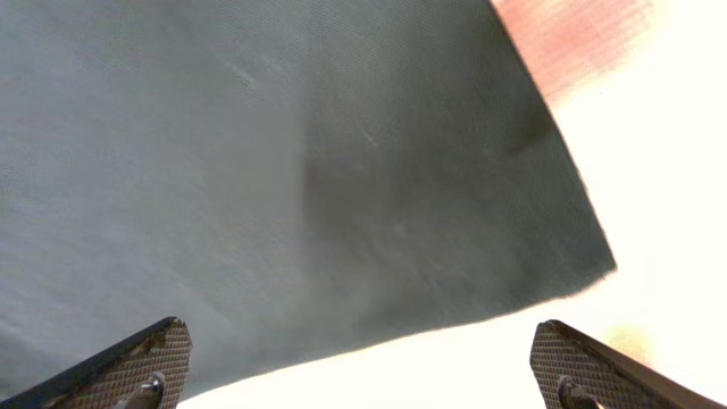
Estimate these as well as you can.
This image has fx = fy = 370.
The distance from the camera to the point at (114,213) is 18.9 centimeters.
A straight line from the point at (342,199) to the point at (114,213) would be 12.5 centimeters long.
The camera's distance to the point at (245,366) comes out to 23.8 centimeters.
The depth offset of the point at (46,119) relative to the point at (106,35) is 2.8 centimeters.
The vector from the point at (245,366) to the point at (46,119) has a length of 17.5 centimeters.
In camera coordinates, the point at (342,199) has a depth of 15.4 centimeters.
